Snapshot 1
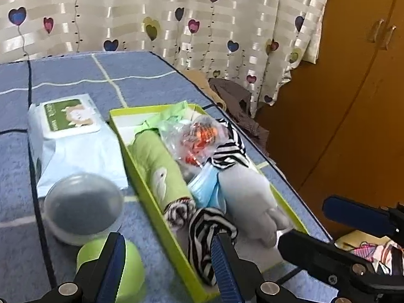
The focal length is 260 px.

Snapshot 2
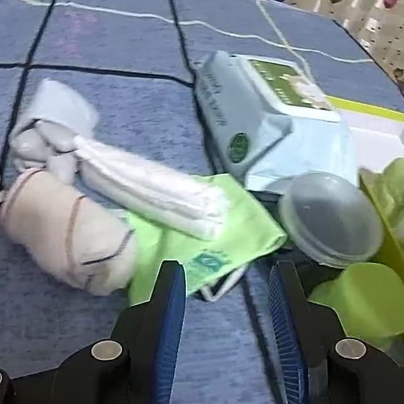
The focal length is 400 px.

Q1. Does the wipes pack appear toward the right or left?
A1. Right.

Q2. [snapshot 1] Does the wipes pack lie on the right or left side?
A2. Left.

